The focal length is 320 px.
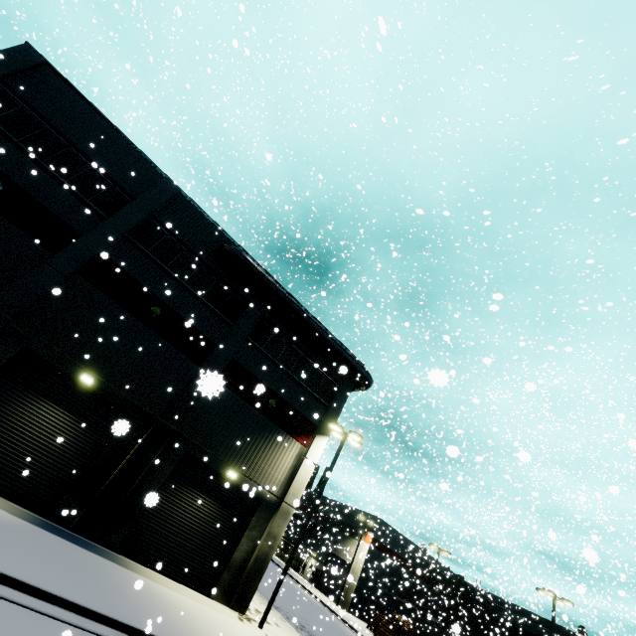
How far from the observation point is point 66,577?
29.7 ft

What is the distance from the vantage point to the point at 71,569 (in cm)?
962

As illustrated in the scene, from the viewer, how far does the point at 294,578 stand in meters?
39.2

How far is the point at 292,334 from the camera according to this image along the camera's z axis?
20.2 metres

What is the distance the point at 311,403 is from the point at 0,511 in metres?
13.8

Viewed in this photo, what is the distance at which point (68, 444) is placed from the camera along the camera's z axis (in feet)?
43.3

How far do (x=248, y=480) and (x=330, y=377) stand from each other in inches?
308

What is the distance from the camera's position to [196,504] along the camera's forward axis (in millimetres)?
15414

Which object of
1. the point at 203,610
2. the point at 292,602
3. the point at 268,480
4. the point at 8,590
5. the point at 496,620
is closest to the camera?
the point at 8,590

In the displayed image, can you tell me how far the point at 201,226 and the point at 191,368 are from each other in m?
8.11

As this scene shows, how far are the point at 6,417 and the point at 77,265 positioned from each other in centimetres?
664

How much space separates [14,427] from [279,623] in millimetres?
16461

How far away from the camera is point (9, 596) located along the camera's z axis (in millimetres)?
7355

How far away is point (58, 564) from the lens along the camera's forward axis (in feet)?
31.0

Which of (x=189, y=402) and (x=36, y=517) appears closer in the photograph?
(x=36, y=517)

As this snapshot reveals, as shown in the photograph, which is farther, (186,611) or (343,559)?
(343,559)

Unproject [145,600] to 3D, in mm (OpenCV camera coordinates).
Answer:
(-5748, 9425, 10602)

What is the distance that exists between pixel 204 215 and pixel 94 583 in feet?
54.6

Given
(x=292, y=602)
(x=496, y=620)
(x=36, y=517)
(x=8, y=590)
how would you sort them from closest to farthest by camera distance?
(x=8, y=590)
(x=36, y=517)
(x=292, y=602)
(x=496, y=620)

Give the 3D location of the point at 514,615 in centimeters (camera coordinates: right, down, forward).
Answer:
(2737, 4150, 4434)

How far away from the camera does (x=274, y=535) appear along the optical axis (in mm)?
16688

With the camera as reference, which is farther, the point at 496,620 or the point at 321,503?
the point at 321,503

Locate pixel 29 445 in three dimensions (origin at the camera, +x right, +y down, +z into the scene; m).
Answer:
(-11.39, 5.04, 12.55)
